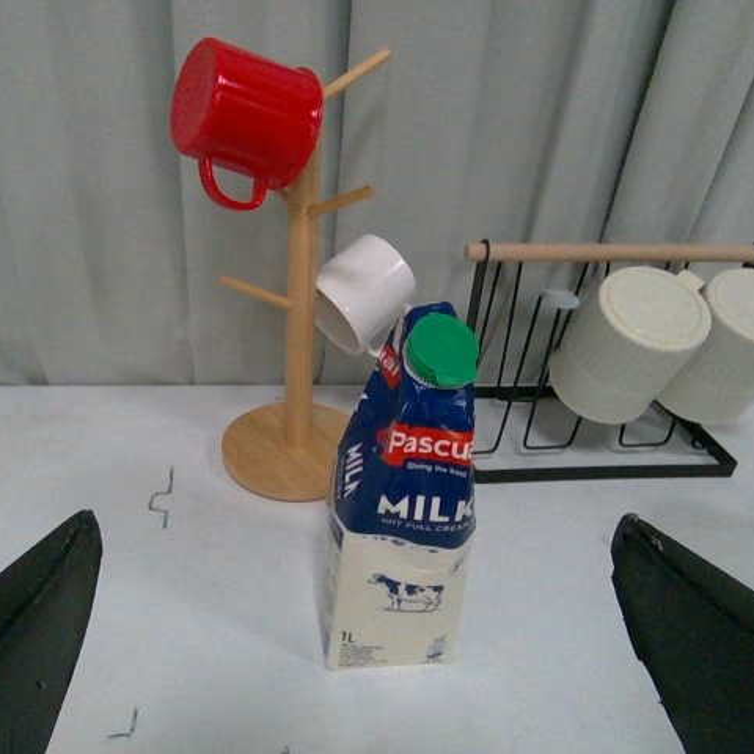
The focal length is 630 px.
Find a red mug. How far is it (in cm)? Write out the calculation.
Position in the image: (247, 110)
Edges: (216, 201), (264, 58)
Apparent span = √((264 − 216)² + (201 − 58)²) = 151 px
Actual span ≈ 8.3 cm
Depth = focal length × actual span ÷ apparent span = 630 × 8.3 ÷ 151 = 34.6 cm
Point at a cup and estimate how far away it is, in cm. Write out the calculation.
Position in the image: (366, 286)
Edges: (331, 340), (390, 246)
Apparent span = √((390 − 331)² + (340 − 246)²) = 111 px
Actual span ≈ 8.5 cm
Depth = focal length × actual span ÷ apparent span = 630 × 8.5 ÷ 111 = 48.2 cm
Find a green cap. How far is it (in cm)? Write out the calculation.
Position in the image: (442, 349)
Edges: (405, 346), (477, 352)
Apparent span = √((477 − 405)² + (352 − 346)²) = 72 px
Actual span ≈ 3.0 cm
Depth = focal length × actual span ÷ apparent span = 630 × 3.0 ÷ 72 = 26.2 cm
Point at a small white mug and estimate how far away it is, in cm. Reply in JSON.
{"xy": [743, 357], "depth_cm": 42.7}
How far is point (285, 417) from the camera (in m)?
0.513
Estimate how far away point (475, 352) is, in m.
0.260
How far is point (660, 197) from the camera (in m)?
0.518
